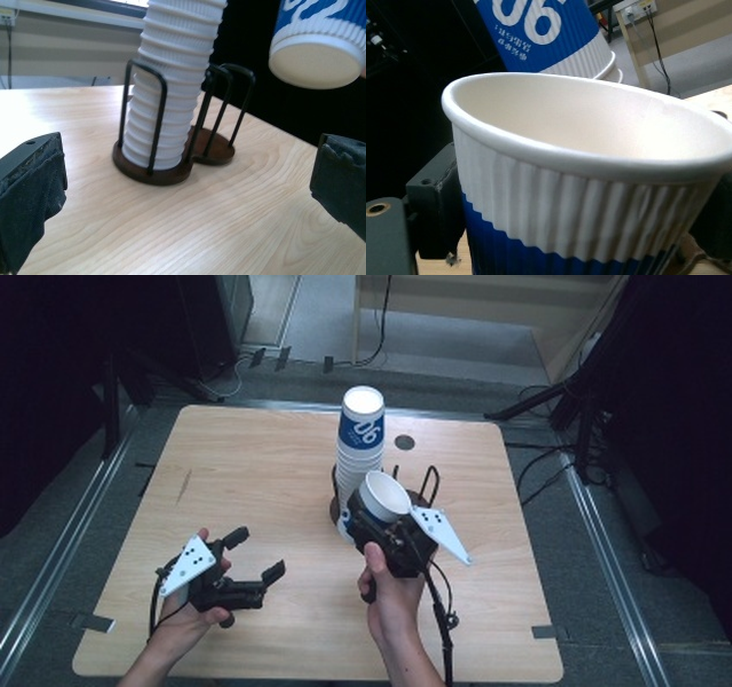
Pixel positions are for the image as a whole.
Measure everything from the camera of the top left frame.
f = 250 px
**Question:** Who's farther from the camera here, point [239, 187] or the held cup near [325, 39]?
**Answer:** point [239, 187]

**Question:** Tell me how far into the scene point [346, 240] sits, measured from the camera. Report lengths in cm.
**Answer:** 29.4 centimeters

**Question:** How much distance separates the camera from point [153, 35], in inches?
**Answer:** 9.4 inches

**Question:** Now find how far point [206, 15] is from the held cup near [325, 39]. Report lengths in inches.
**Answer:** 4.5 inches

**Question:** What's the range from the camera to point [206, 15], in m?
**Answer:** 0.229 meters

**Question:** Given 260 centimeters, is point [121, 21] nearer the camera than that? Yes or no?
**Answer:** yes

